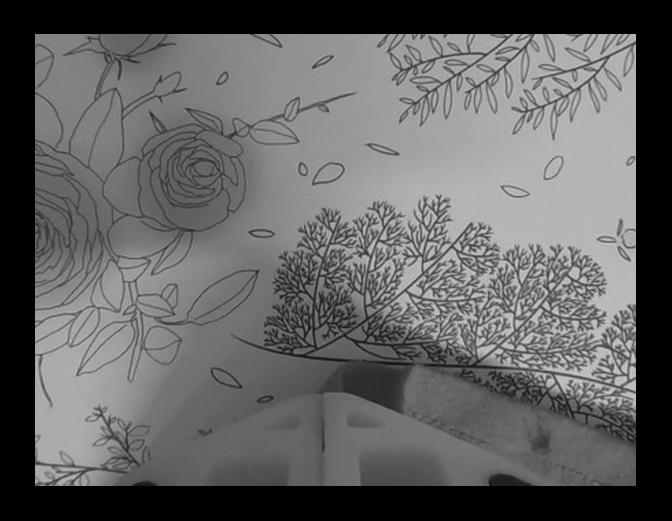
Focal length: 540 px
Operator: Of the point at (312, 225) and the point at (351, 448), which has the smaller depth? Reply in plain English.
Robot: The point at (351, 448) is closer to the camera.
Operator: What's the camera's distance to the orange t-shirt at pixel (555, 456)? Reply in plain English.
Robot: About 14.4 cm.
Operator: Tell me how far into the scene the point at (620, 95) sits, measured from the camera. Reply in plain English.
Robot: It's roughly 14.2 cm from the lens.
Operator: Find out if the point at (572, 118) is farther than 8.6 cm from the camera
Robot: yes
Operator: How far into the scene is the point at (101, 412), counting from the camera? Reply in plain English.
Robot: The depth is 13.2 cm.
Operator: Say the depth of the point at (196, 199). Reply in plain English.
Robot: Roughly 13.0 cm from the viewpoint.
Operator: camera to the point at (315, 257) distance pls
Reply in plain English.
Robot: Maybe 13.5 cm.
